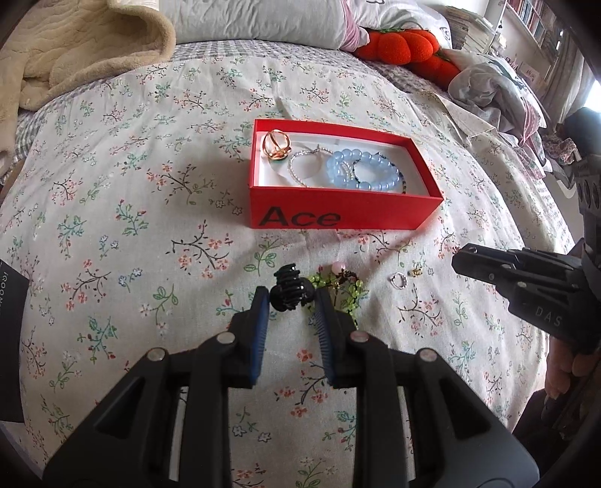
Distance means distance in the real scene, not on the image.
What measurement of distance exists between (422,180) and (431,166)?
0.138 meters

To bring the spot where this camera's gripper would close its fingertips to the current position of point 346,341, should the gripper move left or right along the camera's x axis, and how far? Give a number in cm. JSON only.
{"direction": "right", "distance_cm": 2.0}

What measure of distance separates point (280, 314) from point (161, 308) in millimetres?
94

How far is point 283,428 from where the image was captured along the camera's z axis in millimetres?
119

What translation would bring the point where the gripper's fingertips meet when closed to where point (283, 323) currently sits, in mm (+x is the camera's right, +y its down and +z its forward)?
(-5, 31, 37)

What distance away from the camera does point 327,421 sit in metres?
0.126

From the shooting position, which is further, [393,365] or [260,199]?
[260,199]

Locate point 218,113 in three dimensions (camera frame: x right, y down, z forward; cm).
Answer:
(-11.4, -19.5, 31.7)

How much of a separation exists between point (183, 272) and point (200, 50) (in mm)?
525

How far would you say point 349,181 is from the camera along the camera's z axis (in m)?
0.201

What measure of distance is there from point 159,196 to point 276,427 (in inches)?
9.00

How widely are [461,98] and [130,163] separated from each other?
86.5cm

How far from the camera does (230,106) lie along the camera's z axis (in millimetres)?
327

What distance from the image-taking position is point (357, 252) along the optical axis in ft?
0.675

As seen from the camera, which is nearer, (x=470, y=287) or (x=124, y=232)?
(x=124, y=232)

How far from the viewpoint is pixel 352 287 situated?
18.3 centimetres

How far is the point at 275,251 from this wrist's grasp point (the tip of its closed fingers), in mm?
69

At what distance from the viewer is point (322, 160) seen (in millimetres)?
215

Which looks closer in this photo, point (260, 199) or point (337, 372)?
point (337, 372)

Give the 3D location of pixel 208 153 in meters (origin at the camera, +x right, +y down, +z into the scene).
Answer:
(-0.095, -0.096, 0.244)

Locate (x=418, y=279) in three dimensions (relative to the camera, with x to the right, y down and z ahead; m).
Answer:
(0.127, 0.043, 0.202)

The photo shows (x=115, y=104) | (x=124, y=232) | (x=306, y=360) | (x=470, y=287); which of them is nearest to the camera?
(x=306, y=360)

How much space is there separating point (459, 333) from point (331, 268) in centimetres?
15.3

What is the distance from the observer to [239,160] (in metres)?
0.245

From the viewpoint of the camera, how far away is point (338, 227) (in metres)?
0.217

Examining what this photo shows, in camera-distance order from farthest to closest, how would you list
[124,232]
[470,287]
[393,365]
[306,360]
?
[470,287]
[124,232]
[306,360]
[393,365]

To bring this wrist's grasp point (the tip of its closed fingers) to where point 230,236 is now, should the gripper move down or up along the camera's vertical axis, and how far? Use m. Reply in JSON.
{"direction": "up", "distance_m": 0.035}
